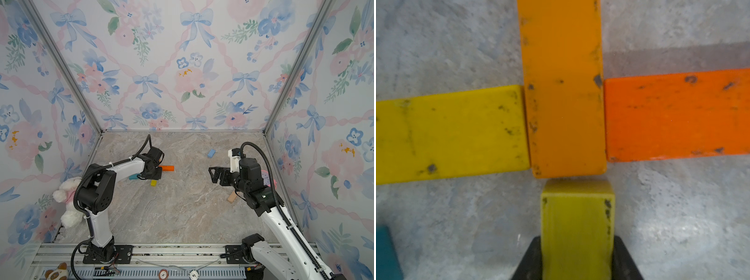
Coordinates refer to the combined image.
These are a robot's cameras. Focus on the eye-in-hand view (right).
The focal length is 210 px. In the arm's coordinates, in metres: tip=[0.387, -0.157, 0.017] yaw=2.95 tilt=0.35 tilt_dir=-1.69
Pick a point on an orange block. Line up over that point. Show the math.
Orange block: at (730, 111)
Going straight down, the gripper lands at: (578, 243)
Error right in the image ≈ 0.053 m
Error up in the image ≈ 0.057 m
Image right, in the arm's axes = (cos(yaw), sin(yaw)) = (cos(2.95), sin(2.95)) = (-0.982, 0.190)
Image up, in the arm's axes = (-sin(yaw), cos(yaw)) = (-0.190, -0.982)
Move = error right × image right + error up × image up = 0.053 × (-0.982, 0.190) + 0.057 × (-0.190, -0.982) = (-0.063, -0.046) m
New position = tip + move = (0.387, -0.157) + (-0.063, -0.046) = (0.324, -0.203) m
Distance to move = √((-0.063)² + (-0.046)²) = 0.078 m
Lined up before the move (within 0.02 m)? 0.078 ≥ 0.02, so no
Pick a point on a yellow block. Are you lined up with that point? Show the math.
Yellow block: at (576, 211)
Going straight down, the gripper lands at: (578, 243)
Error right in the image ≈ 0.000 m
Error up in the image ≈ 0.022 m
Image right, in the arm's axes = (cos(yaw), sin(yaw)) = (cos(2.95), sin(2.95)) = (-0.982, 0.190)
Image up, in the arm's axes = (-sin(yaw), cos(yaw)) = (-0.190, -0.982)
Move = error right × image right + error up × image up = 0.000 × (-0.982, 0.190) + 0.022 × (-0.190, -0.982) = (-0.004, -0.022) m
New position = tip + move = (0.387, -0.157) + (-0.004, -0.022) = (0.383, -0.179) m
Distance to move = √((-0.004)² + (-0.022)²) = 0.022 m
Lined up (within 0.02 m)? 0.022 ≥ 0.02, so no
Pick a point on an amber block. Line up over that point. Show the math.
Amber block: at (561, 50)
Going straight down, the gripper lands at: (578, 243)
Error right in the image ≈ -0.005 m
Error up in the image ≈ 0.077 m
Image right, in the arm's axes = (cos(yaw), sin(yaw)) = (cos(2.95), sin(2.95)) = (-0.982, 0.190)
Image up, in the arm's axes = (-sin(yaw), cos(yaw)) = (-0.190, -0.982)
Move = error right × image right + error up × image up = -0.005 × (-0.982, 0.190) + 0.077 × (-0.190, -0.982) = (-0.010, -0.077) m
New position = tip + move = (0.387, -0.157) + (-0.010, -0.077) = (0.377, -0.234) m
Distance to move = √((-0.010)² + (-0.077)²) = 0.078 m
Lined up before the move (within 0.02 m)? 0.078 ≥ 0.02, so no
